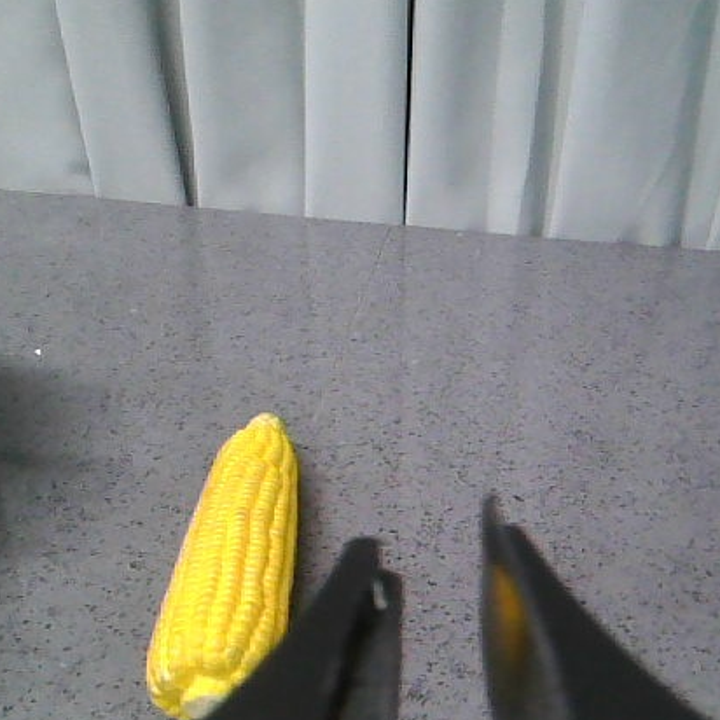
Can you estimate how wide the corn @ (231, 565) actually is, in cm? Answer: around 4.8 centimeters
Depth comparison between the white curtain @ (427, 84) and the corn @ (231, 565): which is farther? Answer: the white curtain
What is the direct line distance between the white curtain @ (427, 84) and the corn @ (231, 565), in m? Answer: around 0.480 meters
